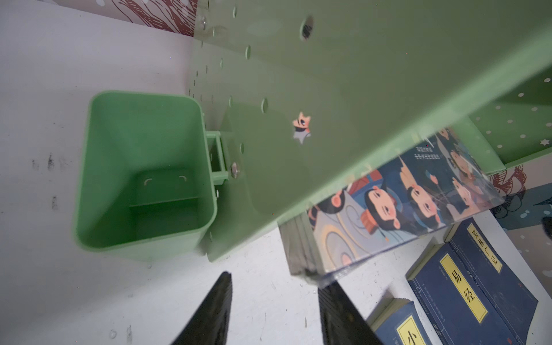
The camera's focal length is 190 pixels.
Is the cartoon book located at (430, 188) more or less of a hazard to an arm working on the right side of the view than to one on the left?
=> more
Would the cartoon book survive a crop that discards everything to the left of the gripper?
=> yes
